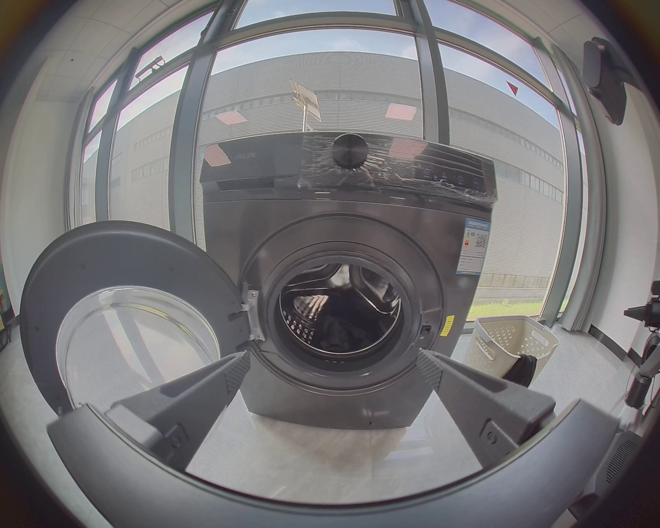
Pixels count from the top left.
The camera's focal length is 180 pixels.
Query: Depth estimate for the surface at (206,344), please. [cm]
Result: 26.1 centimetres
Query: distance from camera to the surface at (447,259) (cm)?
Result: 30.2 centimetres
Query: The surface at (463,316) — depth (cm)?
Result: 33.2 centimetres
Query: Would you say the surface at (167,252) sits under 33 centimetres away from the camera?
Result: Yep
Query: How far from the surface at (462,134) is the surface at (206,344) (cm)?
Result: 129.7 centimetres
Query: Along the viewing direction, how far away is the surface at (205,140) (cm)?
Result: 86.5 centimetres
